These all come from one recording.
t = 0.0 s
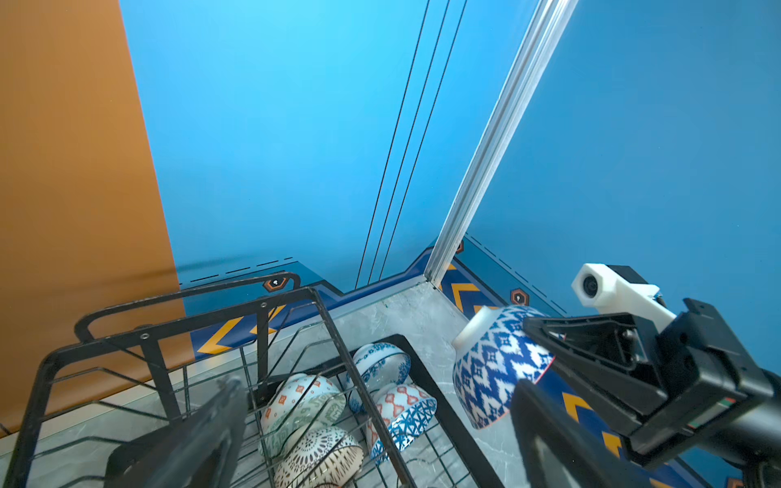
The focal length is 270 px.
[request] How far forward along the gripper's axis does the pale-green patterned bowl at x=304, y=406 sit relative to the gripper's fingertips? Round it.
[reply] 16 centimeters
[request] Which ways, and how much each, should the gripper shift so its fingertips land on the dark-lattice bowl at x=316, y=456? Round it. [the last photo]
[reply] left by 7 centimeters, then down by 26 centimeters, then forward by 12 centimeters
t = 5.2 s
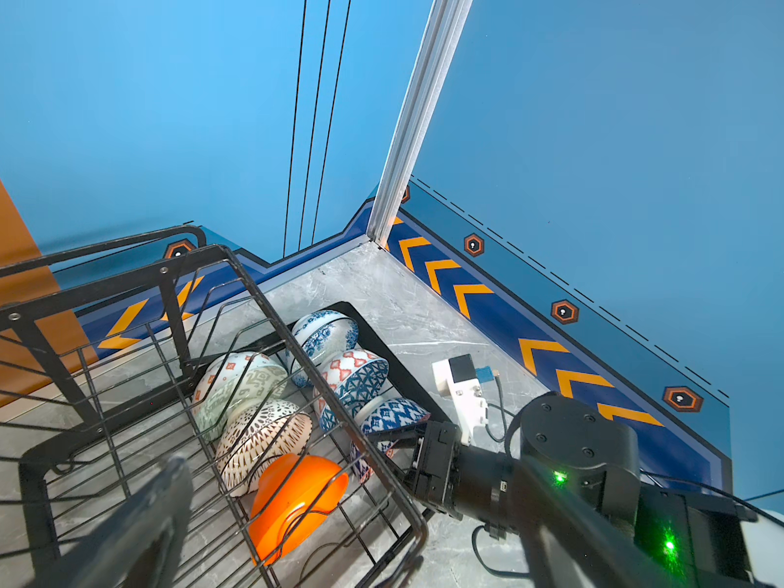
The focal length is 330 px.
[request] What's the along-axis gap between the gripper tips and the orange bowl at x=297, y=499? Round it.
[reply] 14 centimeters
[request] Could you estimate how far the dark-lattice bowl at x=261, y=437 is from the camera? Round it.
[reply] 35 centimeters
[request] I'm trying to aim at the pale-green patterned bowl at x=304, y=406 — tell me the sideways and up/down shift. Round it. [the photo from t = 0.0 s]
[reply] left by 9 centimeters, then down by 24 centimeters
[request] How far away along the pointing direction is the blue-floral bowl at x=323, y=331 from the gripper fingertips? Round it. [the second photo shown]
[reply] 32 centimeters
